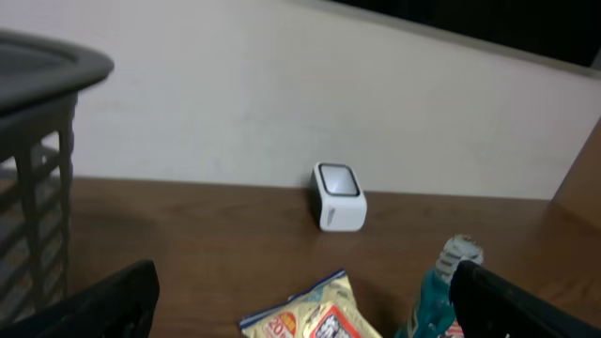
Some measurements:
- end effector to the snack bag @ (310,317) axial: 13.4 centimeters
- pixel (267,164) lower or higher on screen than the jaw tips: higher
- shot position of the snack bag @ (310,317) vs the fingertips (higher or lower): lower
